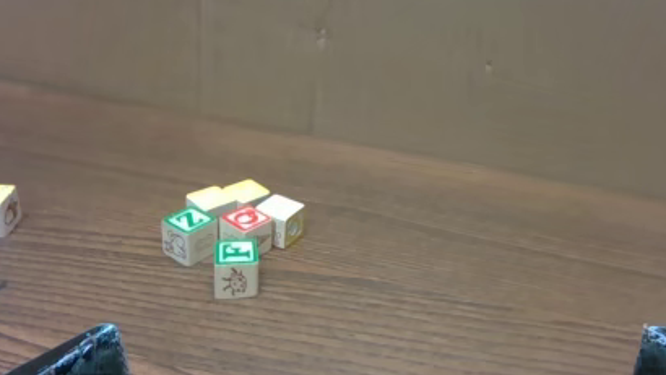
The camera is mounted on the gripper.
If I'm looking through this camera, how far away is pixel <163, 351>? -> 340 mm
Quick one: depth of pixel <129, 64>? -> 686 mm
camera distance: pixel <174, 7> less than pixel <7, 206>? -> no
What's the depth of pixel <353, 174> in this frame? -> 575 mm
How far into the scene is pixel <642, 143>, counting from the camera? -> 561 mm
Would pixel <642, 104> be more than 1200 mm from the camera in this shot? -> no
